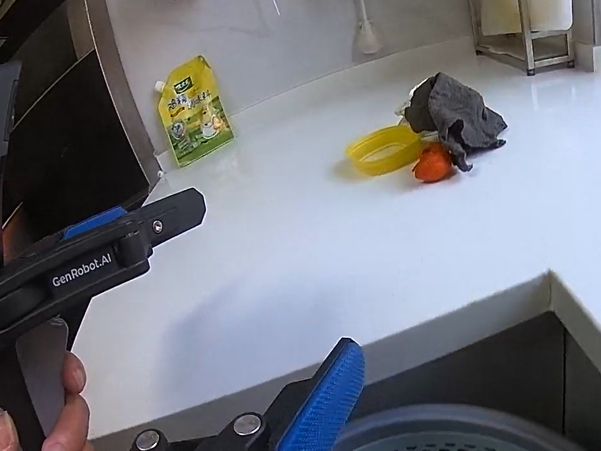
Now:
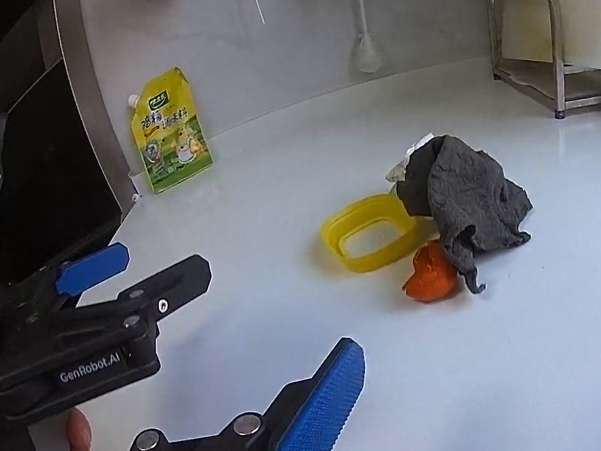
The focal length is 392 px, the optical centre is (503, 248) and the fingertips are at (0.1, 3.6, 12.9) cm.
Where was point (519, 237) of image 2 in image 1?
[497, 142]
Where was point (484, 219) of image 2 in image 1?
[470, 129]
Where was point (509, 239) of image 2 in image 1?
[489, 142]
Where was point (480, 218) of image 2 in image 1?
[467, 128]
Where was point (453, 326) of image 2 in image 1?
[450, 194]
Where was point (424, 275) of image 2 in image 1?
[427, 159]
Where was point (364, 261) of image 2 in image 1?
[379, 165]
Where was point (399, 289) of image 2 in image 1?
[407, 174]
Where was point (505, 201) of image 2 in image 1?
[486, 120]
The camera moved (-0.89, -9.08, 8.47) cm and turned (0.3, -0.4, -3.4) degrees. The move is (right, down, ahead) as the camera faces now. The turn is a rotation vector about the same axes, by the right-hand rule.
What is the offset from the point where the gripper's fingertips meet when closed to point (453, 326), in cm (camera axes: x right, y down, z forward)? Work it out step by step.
Same point in image 1: (450, 194)
Lens distortion: small
Without the rotation = (450, 194) rotated by (-0.3, 0.4, 3.4) degrees = (456, 193)
Disparity in y = 193 − 326 = -133 px
Pixels from centre = 193 − 248 = -55 px
Depth = (focal length × move down − pixels from centre × move ahead) ÷ disparity = (392 × (-9.08) − (-55) × 8.47) ÷ (-133) = (-3559.36 − (-465.85)) ÷ (-133) = -3093.51 ÷ (-133) = 23.3 cm
Right of the camera ≈ -3.1 cm
Down from the camera ≈ 4.7 cm
From the fingertips = (right, down, depth) − fingertips = (-3.1, 4.7, 23.3) − (0.1, 3.6, 12.9) = (-3.2, 1.1, 10.4) cm
Between the fingers? no
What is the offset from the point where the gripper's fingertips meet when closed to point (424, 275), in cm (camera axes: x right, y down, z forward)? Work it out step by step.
Same point in image 1: (427, 159)
Lens distortion: small
Without the rotation = (427, 159) rotated by (-0.3, 0.4, 3.4) degrees = (435, 157)
Disparity in y = 157 − 275 = -118 px
Pixels from centre = 157 − 248 = -91 px
Depth = (focal length × move down − pixels from centre × move ahead) ÷ disparity = (392 × (-9.08) − (-91) × 8.47) ÷ (-118) = (-3559.36 − (-770.77)) ÷ (-118) = -2788.59 ÷ (-118) = 23.6 cm
Right of the camera = (x − centre x) × depth ÷ focal length = (424 − 503) × 23.6 ÷ 392 = -4.8 cm
Down from the camera = (y − centre y) × depth ÷ focal length = (275 − 248) × 23.6 ÷ 392 = 1.6 cm
From the fingertips = (right, down, depth) − fingertips = (-4.8, 1.6, 23.6) − (0.1, 3.6, 12.9) = (-4.9, -2.0, 10.7) cm
Between the fingers? no
